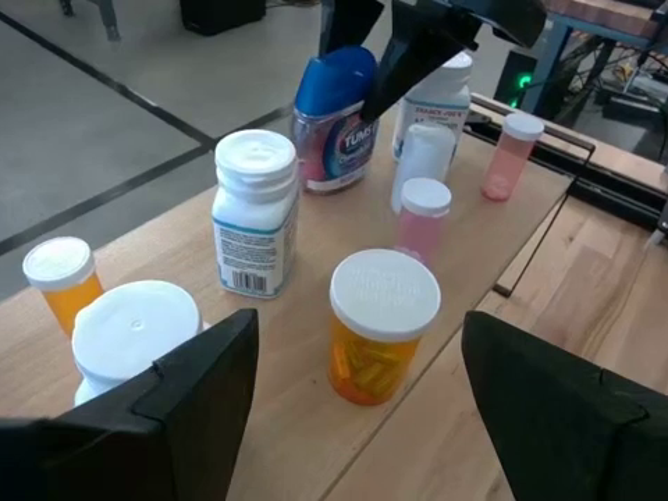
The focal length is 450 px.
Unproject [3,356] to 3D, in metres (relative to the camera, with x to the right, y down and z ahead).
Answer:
(-0.165, 0.053, 0.220)

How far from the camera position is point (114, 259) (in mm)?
272

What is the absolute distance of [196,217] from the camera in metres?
0.306

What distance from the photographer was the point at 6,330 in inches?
9.09

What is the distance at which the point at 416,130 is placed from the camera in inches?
11.44

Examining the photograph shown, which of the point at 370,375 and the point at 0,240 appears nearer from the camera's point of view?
the point at 370,375

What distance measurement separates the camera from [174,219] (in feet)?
0.993

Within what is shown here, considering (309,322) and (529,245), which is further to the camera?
(529,245)

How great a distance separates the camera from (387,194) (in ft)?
1.126

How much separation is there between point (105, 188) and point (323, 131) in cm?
185.7

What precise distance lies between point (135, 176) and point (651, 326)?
1953 mm

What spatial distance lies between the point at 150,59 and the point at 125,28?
1.755 ft

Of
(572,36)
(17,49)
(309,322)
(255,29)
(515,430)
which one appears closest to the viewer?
(515,430)

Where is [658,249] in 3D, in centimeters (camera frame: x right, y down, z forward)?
(39.8, -0.1, 55.1)

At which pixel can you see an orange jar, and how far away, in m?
[383,327], 0.171 m

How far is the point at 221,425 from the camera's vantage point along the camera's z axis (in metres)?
0.078

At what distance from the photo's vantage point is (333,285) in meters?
0.184

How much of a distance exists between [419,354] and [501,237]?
0.123 m

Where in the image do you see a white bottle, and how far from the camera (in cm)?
[256, 209], 22.0 cm
